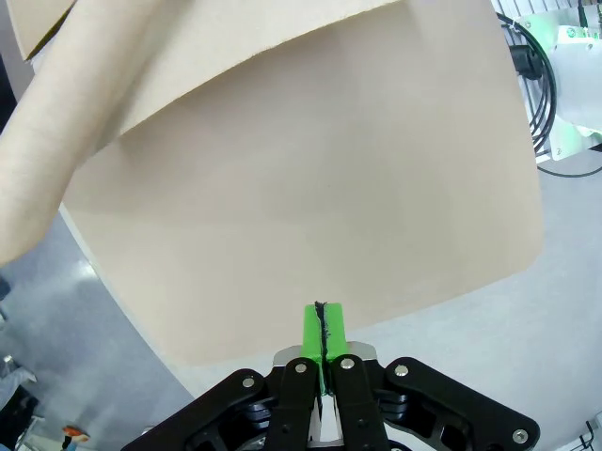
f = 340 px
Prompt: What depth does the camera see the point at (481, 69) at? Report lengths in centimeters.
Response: 29.2 centimeters.

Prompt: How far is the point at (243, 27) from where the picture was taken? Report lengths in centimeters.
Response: 17.1 centimeters.

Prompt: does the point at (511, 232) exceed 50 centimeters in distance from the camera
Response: No.

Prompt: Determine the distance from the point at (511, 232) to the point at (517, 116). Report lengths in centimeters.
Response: 14.4 centimeters.

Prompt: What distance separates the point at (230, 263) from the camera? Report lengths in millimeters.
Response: 423 millimeters.

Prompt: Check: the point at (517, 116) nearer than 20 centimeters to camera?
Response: No.

